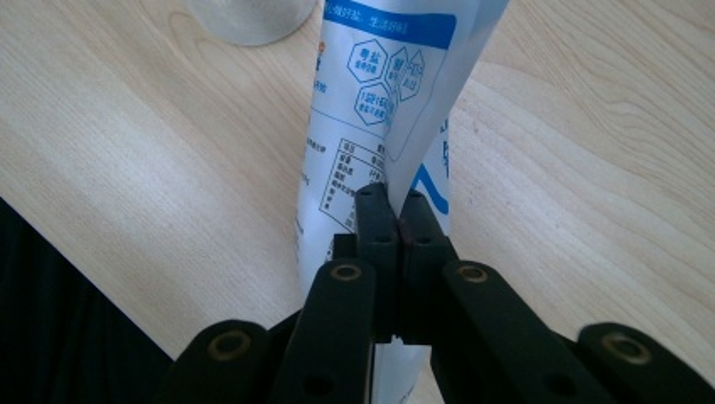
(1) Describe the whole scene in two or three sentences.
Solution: A black gripper is pinching a white and blue plastic packet printed with Chinese text above a light wood-grain surface. Part of a round, pale object shows at the top edge. The lower left corner is dark, beyond the edge of the table.
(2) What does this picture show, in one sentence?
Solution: It shows a black gripper holding a white and blue printed packet over a light wooden table.
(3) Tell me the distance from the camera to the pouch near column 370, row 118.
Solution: Somewhere near 12.1 cm.
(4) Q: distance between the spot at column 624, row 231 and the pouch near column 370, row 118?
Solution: roughly 19.0 cm
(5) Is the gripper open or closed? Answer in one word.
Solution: Closed
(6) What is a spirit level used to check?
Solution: Whether a surface is level
